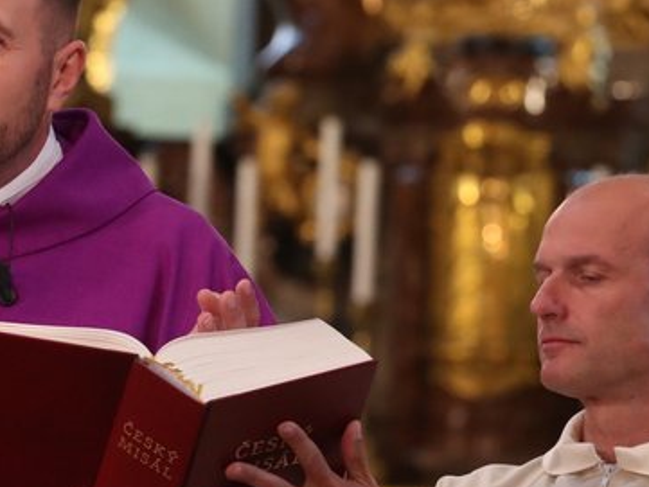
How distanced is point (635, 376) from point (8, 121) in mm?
965

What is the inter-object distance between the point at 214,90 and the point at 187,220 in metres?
12.7

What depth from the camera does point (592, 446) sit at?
7.47 m

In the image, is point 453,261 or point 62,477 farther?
point 453,261

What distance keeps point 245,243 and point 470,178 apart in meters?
1.45

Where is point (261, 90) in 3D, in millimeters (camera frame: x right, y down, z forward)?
(-233, -565, 19588)

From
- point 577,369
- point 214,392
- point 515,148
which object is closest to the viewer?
point 214,392

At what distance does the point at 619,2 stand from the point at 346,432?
12.4 meters

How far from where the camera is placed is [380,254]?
17878mm

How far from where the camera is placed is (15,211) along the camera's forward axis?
7.72 metres

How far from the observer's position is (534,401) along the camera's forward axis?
17576 mm

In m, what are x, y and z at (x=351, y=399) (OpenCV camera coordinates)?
(0.03, 0.19, 6.49)

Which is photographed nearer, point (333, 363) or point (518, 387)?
point (333, 363)

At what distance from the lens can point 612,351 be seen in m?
7.24

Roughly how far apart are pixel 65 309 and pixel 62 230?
0.13m

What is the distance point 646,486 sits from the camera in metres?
7.36

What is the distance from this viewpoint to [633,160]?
715 inches

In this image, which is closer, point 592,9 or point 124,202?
point 124,202

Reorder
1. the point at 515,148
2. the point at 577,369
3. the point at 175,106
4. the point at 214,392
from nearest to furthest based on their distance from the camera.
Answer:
the point at 214,392 → the point at 577,369 → the point at 515,148 → the point at 175,106

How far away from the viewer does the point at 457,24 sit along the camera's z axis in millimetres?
18844

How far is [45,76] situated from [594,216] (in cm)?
82

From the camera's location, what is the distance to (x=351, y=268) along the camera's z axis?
60.9 feet

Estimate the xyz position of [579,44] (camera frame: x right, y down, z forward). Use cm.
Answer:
(86, -67, 1789)
